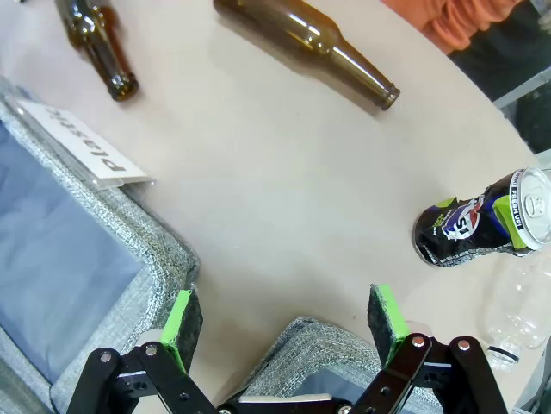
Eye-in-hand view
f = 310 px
<question>Locate any Can basket and estimate the distance from the camera (inches).</question>
<answer>(314, 341), 9.1 inches</answer>
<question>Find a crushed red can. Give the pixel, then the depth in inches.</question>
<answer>Not in view</answer>
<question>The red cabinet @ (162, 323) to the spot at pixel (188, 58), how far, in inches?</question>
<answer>Red cabinet not visible</answer>
